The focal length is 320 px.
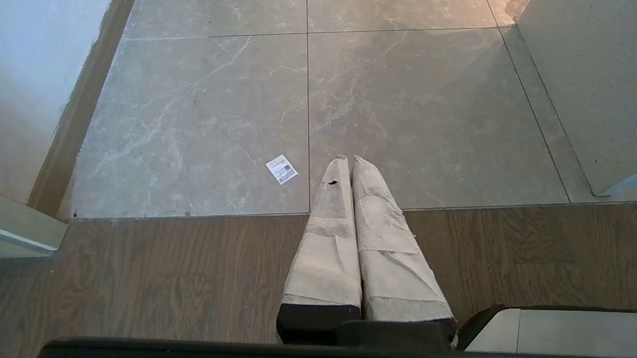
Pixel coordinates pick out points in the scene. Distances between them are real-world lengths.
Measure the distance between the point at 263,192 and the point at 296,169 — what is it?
101 mm

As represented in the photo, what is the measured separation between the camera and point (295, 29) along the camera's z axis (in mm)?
1036

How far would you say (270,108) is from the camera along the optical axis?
0.89 metres

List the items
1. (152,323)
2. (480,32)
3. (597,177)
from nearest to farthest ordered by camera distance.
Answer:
(152,323), (597,177), (480,32)

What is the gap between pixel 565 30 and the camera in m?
0.82

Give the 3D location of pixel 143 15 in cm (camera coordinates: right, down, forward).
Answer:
(-58.4, -57.2, 107.4)

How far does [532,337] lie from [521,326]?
0.02 meters

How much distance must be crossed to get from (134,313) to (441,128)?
83.6 cm

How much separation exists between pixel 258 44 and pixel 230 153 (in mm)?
403

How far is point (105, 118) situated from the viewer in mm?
876

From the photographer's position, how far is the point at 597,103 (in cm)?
73.4

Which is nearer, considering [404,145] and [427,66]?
[404,145]

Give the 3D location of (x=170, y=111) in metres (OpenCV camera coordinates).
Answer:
(-0.405, -0.206, 0.887)

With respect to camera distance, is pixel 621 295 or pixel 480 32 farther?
pixel 480 32

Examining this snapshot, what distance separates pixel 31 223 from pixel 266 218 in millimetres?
476

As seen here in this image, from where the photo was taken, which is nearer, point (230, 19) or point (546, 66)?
point (546, 66)

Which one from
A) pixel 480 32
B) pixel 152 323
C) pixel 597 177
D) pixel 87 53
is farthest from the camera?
pixel 480 32

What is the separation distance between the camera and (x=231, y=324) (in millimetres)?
640

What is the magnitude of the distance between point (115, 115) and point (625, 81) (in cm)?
121.3

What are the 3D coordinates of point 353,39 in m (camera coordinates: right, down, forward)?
(0.111, -0.461, 1.011)

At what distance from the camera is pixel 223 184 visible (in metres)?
0.78

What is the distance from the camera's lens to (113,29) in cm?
99.4

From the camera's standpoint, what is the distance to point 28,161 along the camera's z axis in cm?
70.8
